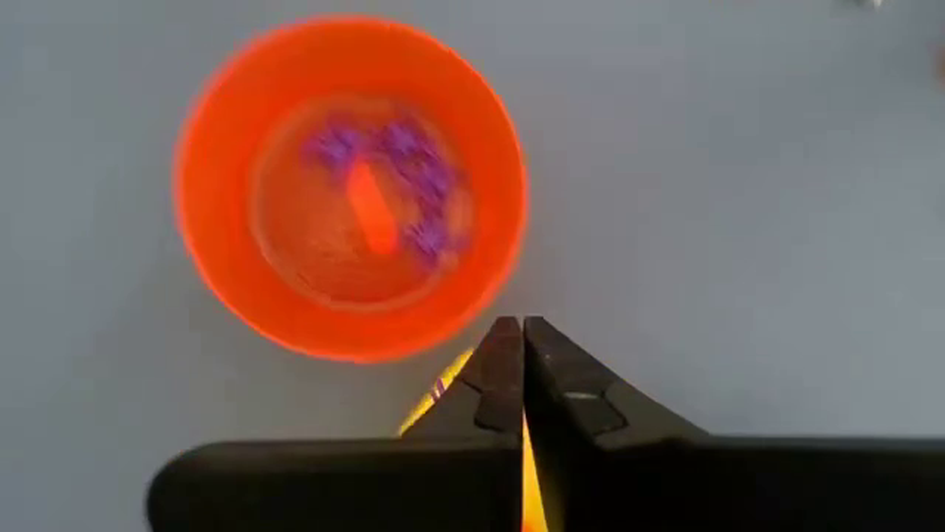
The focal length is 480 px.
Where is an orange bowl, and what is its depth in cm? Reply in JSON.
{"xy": [347, 186], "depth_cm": 20.2}
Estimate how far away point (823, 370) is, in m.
0.254
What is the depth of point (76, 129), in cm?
18.5
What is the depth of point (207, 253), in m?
0.162
